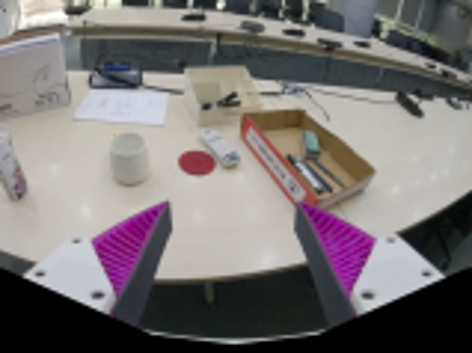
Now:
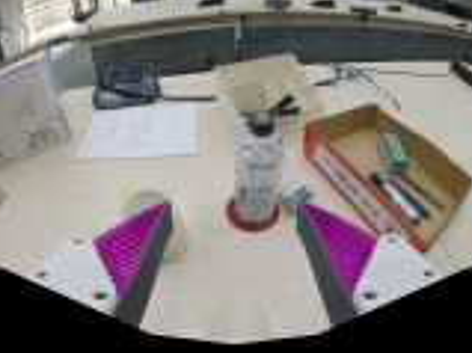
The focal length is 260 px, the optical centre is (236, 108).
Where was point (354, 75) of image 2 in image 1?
[298, 91]
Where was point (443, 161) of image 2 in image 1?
[350, 155]
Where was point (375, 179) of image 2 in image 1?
[290, 158]
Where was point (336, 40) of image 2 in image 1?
[303, 67]
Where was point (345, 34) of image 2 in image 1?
[312, 62]
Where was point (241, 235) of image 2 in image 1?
[186, 176]
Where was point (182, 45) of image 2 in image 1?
[162, 52]
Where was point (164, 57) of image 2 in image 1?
[144, 60]
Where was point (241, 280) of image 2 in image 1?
[182, 201]
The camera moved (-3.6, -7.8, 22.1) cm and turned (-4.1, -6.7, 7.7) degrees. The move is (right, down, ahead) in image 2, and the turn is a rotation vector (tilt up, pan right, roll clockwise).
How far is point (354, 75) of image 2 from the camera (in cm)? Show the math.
Match in image 1: (298, 91)
Lens distortion: too large to triangulate
Depth by eye ≈ 84.0 cm
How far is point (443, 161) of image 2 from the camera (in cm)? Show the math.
Match in image 1: (350, 155)
Lens distortion: too large to triangulate
Depth by eye ≈ 40.5 cm
